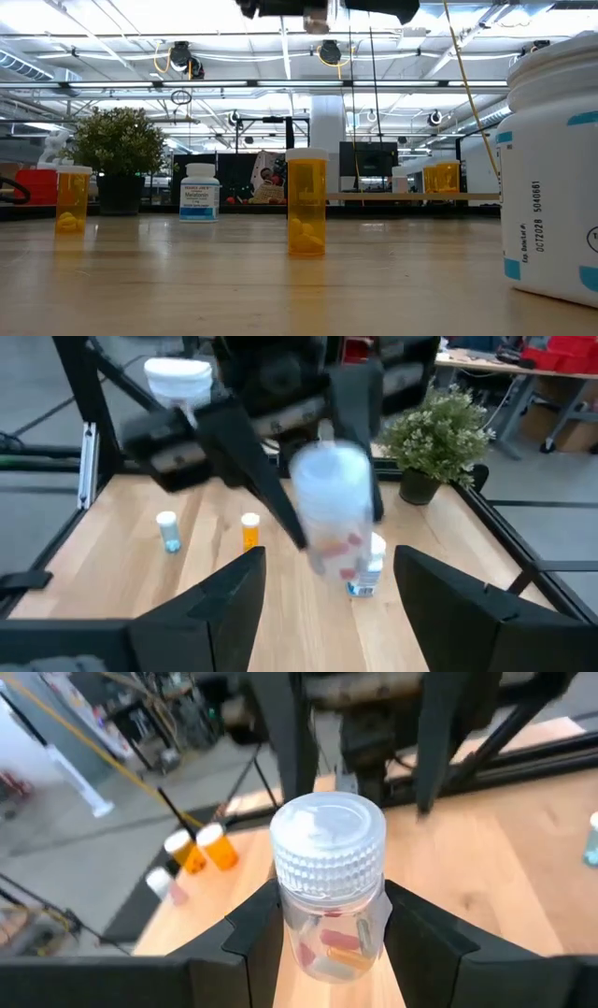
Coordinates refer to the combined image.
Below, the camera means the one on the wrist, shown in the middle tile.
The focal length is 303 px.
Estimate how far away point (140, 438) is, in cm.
15.4
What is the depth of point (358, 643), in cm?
36.6
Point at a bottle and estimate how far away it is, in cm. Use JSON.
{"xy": [332, 509], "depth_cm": 11.4}
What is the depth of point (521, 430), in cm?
319.6
